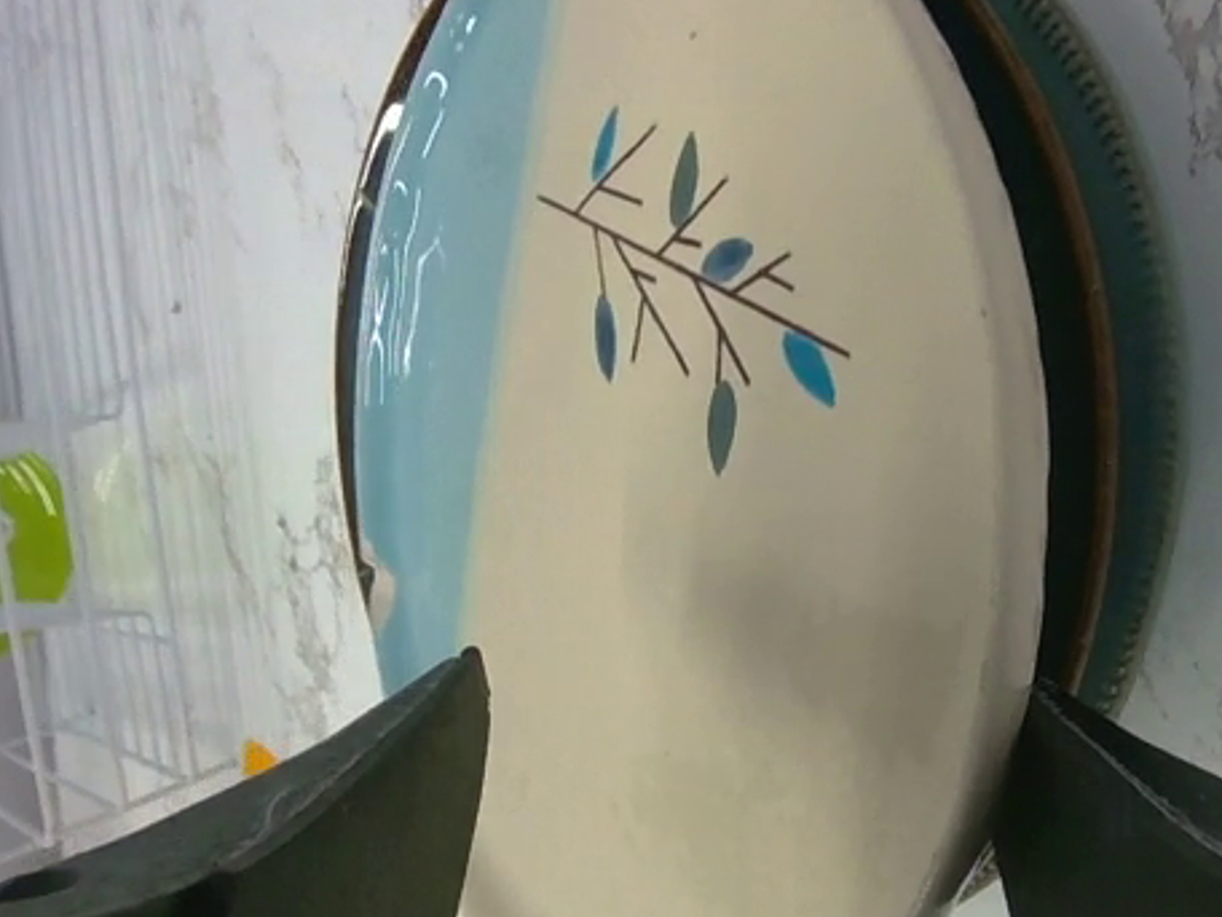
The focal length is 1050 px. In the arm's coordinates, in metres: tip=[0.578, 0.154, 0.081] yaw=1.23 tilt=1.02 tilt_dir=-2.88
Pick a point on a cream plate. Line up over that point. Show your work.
Cream plate: at (700, 424)
Spot straight below the gripper: (764, 674)
Gap right in the image ~ -0.016 m
Gap up in the image ~ 0.037 m
Image right, in the arm's axes = (cos(yaw), sin(yaw)) = (cos(1.23), sin(1.23)) = (0.334, 0.942)
Image up, in the arm's axes = (-sin(yaw), cos(yaw)) = (-0.942, 0.334)
Move = gap right * image right + gap up * image up = -0.016 * (0.334, 0.942) + 0.037 * (-0.942, 0.334) = (-0.040, -0.003) m
Goal = tip + move = (0.578, 0.154) + (-0.040, -0.003) = (0.538, 0.151) m
Length of the move = sqrt((-0.040)**2 + (-0.003)**2) = 0.040 m
Lined up before moving (within 0.02 m)? 0.040 >= 0.02, so no
